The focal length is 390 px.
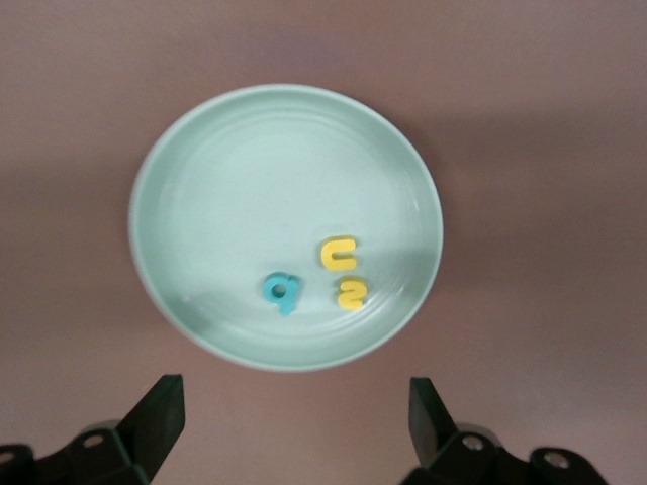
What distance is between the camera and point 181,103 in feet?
0.787

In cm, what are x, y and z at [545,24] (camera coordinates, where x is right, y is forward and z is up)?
(12.7, 22.4, 12.7)

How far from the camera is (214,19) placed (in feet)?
0.727

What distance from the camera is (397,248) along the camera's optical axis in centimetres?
27.0

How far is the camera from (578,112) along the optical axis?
243 millimetres

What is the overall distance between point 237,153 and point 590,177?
0.769 feet

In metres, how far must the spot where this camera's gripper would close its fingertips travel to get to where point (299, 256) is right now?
0.126

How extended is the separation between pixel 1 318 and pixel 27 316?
0.021 metres

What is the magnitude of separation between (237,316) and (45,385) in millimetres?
186

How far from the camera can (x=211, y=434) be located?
35.3cm

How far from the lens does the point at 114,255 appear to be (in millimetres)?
281

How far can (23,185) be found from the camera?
10.21 inches

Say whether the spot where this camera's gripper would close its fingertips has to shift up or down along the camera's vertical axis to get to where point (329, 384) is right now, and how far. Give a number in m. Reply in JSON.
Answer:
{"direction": "down", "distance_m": 0.059}

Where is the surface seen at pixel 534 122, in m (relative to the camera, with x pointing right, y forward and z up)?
(0.132, 0.245, 0.077)

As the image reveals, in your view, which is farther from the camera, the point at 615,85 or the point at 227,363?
the point at 227,363

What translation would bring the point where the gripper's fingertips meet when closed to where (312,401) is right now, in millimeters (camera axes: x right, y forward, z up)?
(-1, 174, -77)

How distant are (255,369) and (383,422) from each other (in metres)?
0.126

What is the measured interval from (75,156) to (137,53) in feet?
0.262

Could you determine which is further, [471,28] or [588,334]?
[588,334]

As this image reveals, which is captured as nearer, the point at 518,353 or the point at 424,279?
the point at 424,279

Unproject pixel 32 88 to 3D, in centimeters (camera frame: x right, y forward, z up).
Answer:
(-17.8, 23.5, 9.5)

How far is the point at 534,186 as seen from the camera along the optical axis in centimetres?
26.2

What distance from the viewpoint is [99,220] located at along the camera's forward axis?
10.62 inches

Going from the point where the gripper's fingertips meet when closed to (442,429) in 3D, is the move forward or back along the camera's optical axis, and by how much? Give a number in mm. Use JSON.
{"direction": "back", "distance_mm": 50}

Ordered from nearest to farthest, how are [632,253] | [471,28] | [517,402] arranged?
1. [471,28]
2. [632,253]
3. [517,402]

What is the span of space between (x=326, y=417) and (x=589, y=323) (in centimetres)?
23.1

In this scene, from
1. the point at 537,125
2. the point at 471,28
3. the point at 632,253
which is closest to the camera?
the point at 471,28
